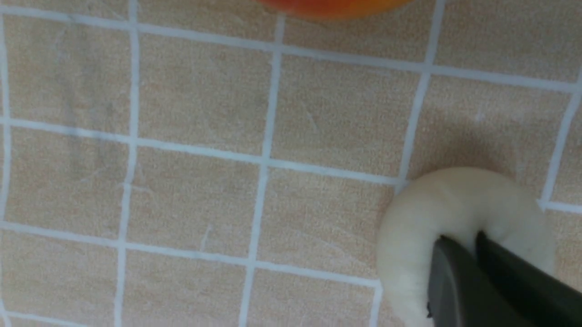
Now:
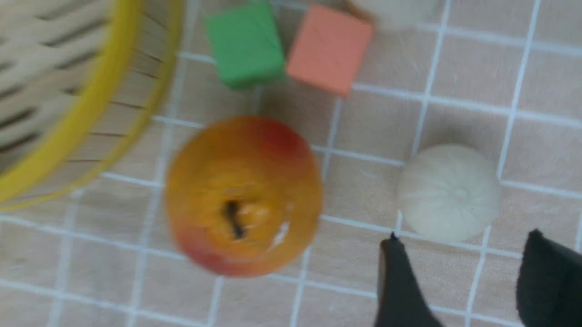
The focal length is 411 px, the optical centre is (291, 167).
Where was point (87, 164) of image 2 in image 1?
out of view
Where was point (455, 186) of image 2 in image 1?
out of view
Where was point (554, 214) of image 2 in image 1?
out of view
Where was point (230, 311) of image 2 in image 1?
[297, 131]
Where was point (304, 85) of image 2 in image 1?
out of view
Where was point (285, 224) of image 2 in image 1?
out of view
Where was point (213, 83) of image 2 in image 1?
out of view
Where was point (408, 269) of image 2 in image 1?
on the gripper
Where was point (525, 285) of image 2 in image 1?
on the gripper
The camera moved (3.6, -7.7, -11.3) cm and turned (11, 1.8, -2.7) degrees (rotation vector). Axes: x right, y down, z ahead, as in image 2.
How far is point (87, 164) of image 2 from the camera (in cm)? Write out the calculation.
Same point in image 1: out of view, so can't triangulate
Depth by eye ≈ 23.5 cm
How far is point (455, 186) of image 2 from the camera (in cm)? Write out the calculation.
Same point in image 1: out of view, so can't triangulate
Depth by eye ≈ 21.8 cm
